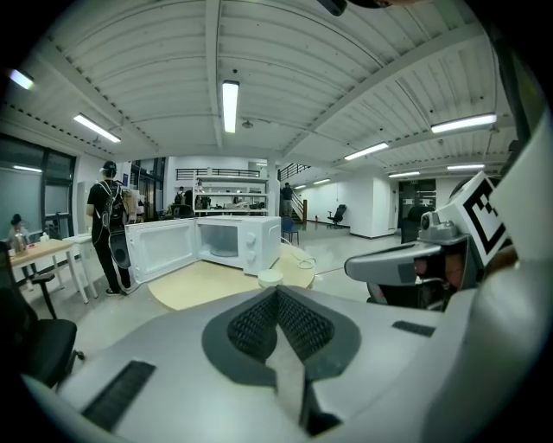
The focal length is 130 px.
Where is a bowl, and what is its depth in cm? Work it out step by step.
Location: (270, 278)
Edges: (257, 280), (283, 275)
Apparent span = √((283 - 257)² + (280 - 275)²) = 26 px
Physical span ≈ 10.3 cm
Distance = focal length × physical span / apparent span = 130 × 10.3 / 26 = 51.5 cm
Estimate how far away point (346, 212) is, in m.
5.39
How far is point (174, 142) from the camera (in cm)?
272.3
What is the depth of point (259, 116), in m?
2.23
